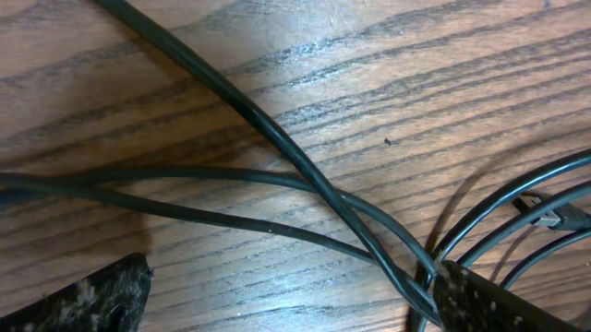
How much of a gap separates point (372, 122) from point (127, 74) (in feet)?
0.26

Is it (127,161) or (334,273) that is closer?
(127,161)

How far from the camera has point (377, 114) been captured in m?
0.11

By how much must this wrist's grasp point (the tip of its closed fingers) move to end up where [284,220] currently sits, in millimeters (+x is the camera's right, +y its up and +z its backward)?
(-3, 14, -15)

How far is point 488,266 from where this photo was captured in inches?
5.29

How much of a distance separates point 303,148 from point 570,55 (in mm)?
110

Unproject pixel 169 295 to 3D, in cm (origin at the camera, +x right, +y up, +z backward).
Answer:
(-4.6, -4.7, -10.9)

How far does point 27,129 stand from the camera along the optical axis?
0.286 feet

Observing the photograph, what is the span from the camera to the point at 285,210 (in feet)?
0.36

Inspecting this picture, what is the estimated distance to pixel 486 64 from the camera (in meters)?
0.11

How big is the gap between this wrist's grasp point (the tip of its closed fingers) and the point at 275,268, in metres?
0.02

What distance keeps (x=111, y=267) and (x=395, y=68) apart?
0.349 ft

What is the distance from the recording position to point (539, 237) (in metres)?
0.14

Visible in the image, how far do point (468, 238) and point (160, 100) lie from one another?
132 millimetres

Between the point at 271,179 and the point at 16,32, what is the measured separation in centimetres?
8.2

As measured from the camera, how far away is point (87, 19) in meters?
0.08

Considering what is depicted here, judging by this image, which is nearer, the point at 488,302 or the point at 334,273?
the point at 488,302

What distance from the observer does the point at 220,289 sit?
112 millimetres

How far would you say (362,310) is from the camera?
0.13 metres

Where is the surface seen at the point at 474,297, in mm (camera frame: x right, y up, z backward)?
(45, -33, -76)

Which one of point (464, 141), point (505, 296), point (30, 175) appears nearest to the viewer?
point (505, 296)

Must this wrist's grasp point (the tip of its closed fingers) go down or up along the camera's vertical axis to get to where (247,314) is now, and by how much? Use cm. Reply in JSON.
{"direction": "down", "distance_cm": 2.4}

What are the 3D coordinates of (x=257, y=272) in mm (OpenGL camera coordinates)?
(-15, -40, -113)

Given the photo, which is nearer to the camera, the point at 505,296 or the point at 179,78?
the point at 505,296

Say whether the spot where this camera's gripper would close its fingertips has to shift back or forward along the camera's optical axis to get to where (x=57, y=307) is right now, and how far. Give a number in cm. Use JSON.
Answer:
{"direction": "back", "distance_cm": 3.5}

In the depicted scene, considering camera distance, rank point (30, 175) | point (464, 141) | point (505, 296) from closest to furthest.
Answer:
point (505, 296) → point (30, 175) → point (464, 141)

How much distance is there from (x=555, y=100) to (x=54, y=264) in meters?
0.19
